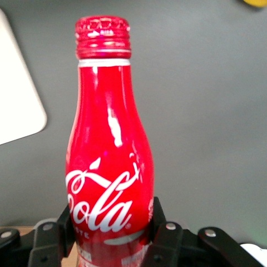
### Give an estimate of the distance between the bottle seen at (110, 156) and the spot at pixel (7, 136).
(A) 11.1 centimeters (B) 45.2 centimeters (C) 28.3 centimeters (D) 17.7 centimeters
B

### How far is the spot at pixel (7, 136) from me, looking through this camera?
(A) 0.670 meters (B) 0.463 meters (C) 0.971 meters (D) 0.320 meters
B

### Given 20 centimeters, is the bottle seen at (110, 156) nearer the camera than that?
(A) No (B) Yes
B

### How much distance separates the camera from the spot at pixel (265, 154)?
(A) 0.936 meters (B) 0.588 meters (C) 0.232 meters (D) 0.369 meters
B

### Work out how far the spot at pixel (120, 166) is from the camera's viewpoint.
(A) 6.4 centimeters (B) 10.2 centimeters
B

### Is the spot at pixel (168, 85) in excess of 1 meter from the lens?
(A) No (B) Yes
A

